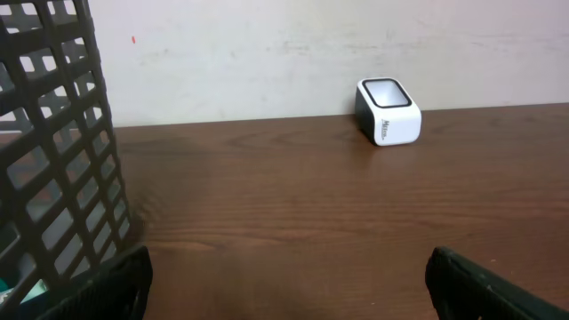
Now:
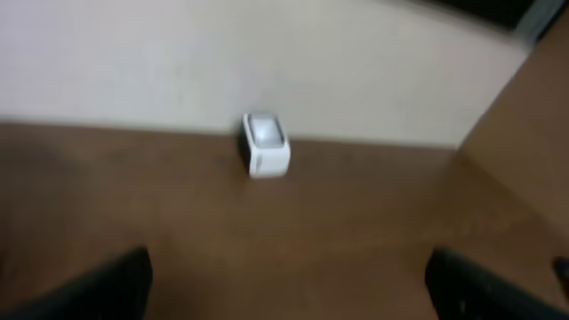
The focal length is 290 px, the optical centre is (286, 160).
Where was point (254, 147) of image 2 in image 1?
[377, 108]
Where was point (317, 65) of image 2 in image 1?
[435, 13]
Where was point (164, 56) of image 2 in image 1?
[270, 39]
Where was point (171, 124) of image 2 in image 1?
[283, 113]
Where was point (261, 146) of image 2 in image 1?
[385, 105]
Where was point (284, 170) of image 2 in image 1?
[416, 133]
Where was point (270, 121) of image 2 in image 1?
[389, 82]
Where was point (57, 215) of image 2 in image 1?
[189, 188]
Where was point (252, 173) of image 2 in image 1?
[378, 141]
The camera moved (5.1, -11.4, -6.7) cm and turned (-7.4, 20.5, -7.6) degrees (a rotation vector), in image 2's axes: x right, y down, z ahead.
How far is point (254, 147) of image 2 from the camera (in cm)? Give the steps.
Same point in image 1: (377, 108)
Lens distortion: small
Without the rotation = (377, 108) rotated by (7.4, -20.5, 7.6) degrees = (280, 77)
Disparity in y = 77 - 147 = -70 px
Pixels from centre = 77 - 160 = -83 px
Depth = (focal length × move down - pixels from centre × move ahead) / disparity = (290 × (-11.4) - (-83) × (-6.7)) / (-70) = (-3306 - 556.1) / (-70) = -3862.1 / (-70) = 55.2 cm
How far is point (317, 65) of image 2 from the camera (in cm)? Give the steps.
Same point in image 1: (435, 13)
Lens distortion: small
Without the rotation = (435, 13) rotated by (7.4, -20.5, 7.6) degrees = (345, -2)
Disparity in y = -2 - 65 = -67 px
Pixels from centre = -2 - 160 = -162 px
Depth = (focal length × move down - pixels from centre × move ahead) / disparity = (290 × (-11.4) - (-162) × (-6.7)) / (-67) = (-3306 - 1085.4) / (-67) = -4391.4 / (-67) = 65.5 cm
